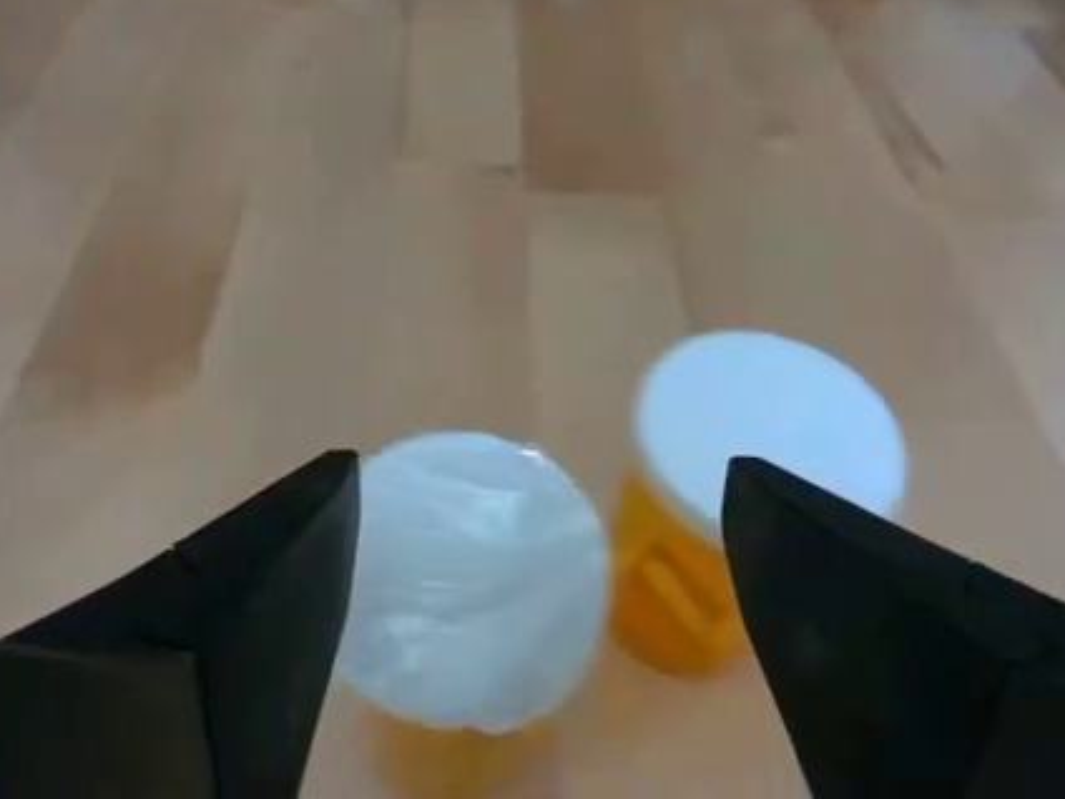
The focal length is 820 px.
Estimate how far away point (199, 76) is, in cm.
31.9
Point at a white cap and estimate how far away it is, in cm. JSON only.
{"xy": [749, 395], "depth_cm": 13.8}
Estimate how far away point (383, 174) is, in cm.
28.2
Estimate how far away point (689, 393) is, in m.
0.138
